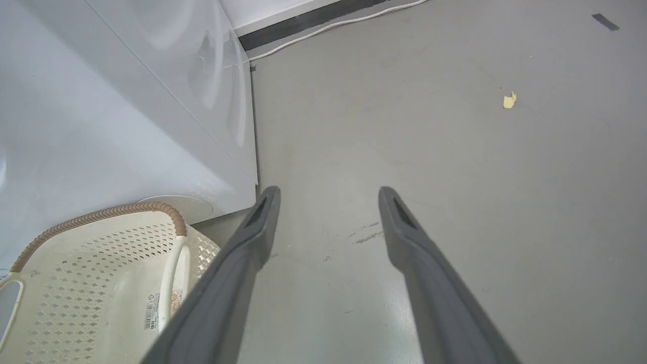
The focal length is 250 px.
The depth at the dark skirting strip at pixel column 313, row 17 is 0.676 meters.
By my estimate, pixel column 75, row 273 is 0.390 meters from the camera.
The distance of the small yellow scrap at pixel column 510, row 100 from the dark skirting strip at pixel column 313, row 17 is about 0.527 meters.
The actual distance between pixel column 53, row 90 and pixel column 75, row 273 is close to 0.356 meters.
By my estimate, the small yellow scrap at pixel column 510, row 100 is 0.455 meters from the camera.
In this image, the depth of pixel column 461, row 103 is roughly 0.477 meters.
